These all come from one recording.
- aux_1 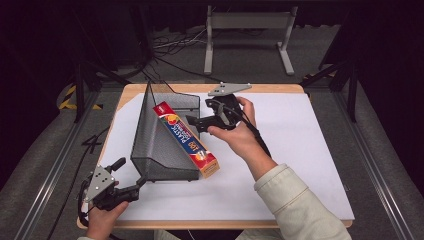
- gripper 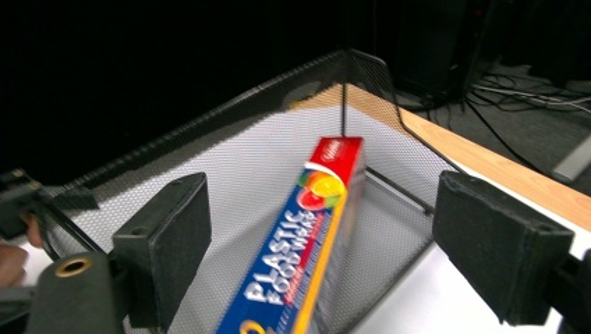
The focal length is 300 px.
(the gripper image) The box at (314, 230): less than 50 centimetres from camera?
yes

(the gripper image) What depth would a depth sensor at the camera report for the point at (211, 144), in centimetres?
26.7 centimetres

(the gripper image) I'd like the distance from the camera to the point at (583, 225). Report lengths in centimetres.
33.9 centimetres

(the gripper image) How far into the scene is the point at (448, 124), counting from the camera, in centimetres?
156.1 centimetres

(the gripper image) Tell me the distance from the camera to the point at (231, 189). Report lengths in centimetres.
36.8 centimetres

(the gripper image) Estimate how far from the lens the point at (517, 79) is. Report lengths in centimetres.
180.7 centimetres

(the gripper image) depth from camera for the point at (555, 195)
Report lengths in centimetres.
37.6 centimetres

